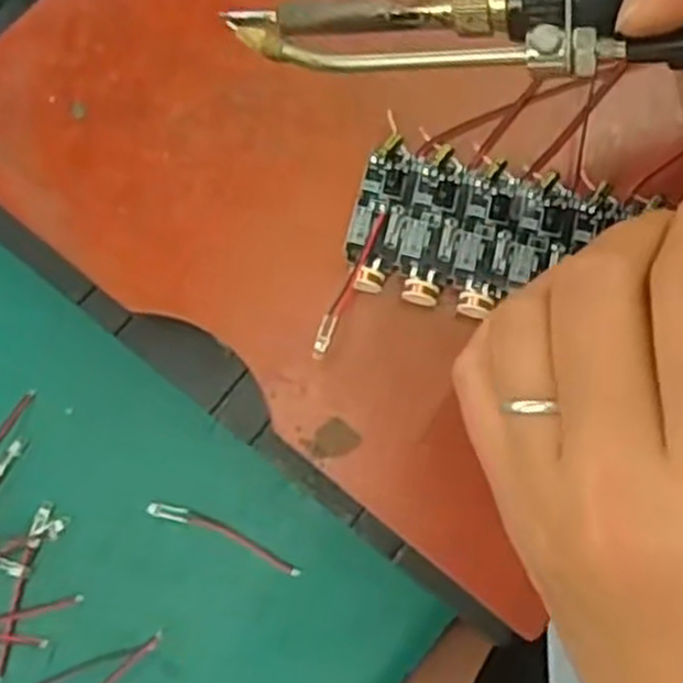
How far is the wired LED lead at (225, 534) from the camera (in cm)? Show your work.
Edge pixels: (147, 505), (299, 570)
Actual size ≈ 5.0 cm
Apparent size = √((299 − 147)² + (570 − 505)²) = 165 px
Focal length ≈ 870 px
Depth = focal length × actual size / apparent size = 870 × 5.0 / 165 = 26.4 cm
